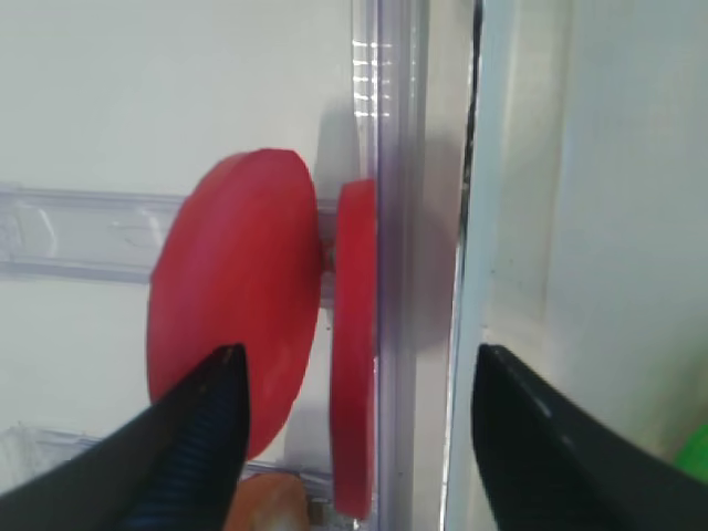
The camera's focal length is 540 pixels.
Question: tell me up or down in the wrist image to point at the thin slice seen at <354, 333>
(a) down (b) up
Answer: b

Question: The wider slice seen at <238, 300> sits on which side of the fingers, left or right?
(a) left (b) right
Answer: a

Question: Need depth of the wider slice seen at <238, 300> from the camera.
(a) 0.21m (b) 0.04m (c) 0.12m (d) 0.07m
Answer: c

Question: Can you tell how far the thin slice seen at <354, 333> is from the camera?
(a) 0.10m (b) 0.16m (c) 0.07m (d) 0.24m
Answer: a

